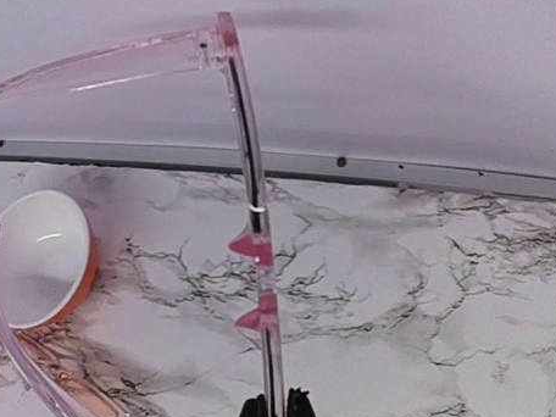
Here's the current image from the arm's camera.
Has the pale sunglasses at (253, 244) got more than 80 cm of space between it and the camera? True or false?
False.
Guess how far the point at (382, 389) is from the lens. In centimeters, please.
About 27.8 cm.
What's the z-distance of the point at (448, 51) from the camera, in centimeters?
About 25.3 cm.
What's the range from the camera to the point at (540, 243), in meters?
About 0.311 m.
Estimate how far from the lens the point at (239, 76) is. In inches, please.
About 11.9 in.
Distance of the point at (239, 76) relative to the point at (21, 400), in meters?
About 0.329 m.
